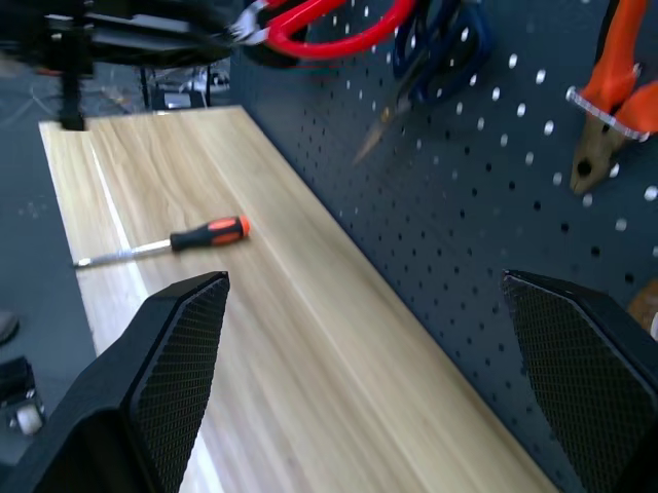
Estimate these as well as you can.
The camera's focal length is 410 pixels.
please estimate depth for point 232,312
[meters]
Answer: 0.392 meters.
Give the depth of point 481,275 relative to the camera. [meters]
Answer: 0.341 meters.
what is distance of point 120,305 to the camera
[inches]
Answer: 14.7 inches.
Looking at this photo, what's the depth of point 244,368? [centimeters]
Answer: 35.3 centimeters.
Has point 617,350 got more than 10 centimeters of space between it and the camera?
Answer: No.
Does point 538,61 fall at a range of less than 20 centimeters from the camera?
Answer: No.
